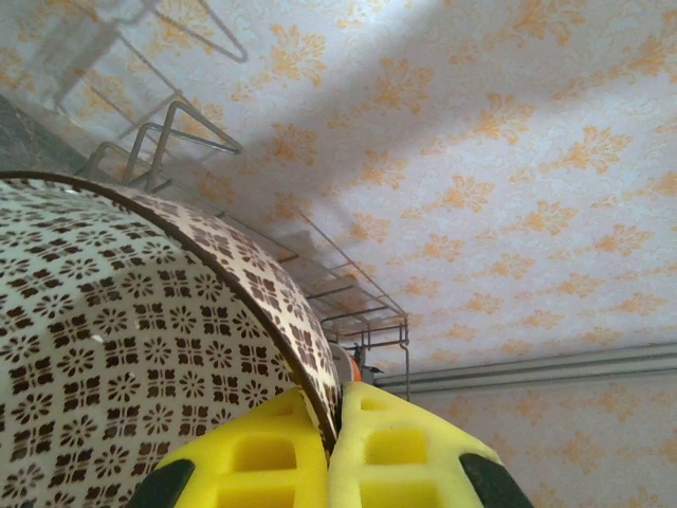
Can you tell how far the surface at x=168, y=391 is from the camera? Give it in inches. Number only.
6
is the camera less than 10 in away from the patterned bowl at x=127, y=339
Yes.
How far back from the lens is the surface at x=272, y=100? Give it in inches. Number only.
15
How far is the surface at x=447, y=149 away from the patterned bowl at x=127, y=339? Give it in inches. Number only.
13
